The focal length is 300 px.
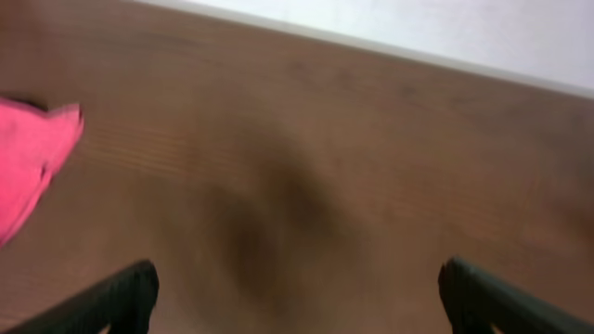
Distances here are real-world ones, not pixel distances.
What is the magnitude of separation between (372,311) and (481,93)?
44.0 centimetres

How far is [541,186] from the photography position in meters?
0.45

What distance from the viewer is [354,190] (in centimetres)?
39.7

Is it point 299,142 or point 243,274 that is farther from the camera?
point 299,142

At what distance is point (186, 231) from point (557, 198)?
52.4 centimetres

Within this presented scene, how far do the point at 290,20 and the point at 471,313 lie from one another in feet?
1.86

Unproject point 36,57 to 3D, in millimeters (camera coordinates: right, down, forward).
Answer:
(-377, -157, 429)

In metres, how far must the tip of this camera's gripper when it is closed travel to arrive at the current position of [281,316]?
0.24

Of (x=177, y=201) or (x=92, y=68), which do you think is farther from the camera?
(x=92, y=68)

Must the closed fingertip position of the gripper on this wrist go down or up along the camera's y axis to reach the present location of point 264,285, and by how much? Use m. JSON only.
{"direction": "down", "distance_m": 0.092}

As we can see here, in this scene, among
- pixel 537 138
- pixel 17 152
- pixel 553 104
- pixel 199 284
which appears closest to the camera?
pixel 199 284

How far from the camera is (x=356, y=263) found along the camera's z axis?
1.142 ft

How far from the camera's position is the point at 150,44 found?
0.48 meters

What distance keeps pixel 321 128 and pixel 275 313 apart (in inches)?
9.95

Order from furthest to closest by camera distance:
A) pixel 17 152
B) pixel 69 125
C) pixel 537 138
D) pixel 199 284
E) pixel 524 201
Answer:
pixel 537 138
pixel 524 201
pixel 69 125
pixel 17 152
pixel 199 284

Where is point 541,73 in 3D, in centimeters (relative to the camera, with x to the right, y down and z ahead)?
(47.0, -18.1, 57.7)

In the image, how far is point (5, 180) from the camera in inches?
12.92

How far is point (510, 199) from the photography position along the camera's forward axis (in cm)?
43.1

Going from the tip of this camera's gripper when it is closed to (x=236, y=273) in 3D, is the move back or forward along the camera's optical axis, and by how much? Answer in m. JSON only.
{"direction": "forward", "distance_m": 0.227}

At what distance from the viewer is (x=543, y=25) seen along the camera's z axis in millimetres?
497

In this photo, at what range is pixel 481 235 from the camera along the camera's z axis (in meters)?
0.39

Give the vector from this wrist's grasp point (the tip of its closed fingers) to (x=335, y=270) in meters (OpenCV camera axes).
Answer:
(0.042, 0.083, 0.245)

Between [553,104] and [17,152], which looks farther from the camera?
[553,104]

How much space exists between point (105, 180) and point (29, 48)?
26.5cm

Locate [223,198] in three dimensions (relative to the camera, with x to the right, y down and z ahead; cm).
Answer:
(-9.1, 3.7, 36.4)

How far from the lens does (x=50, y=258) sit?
0.30 meters

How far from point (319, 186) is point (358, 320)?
161 mm
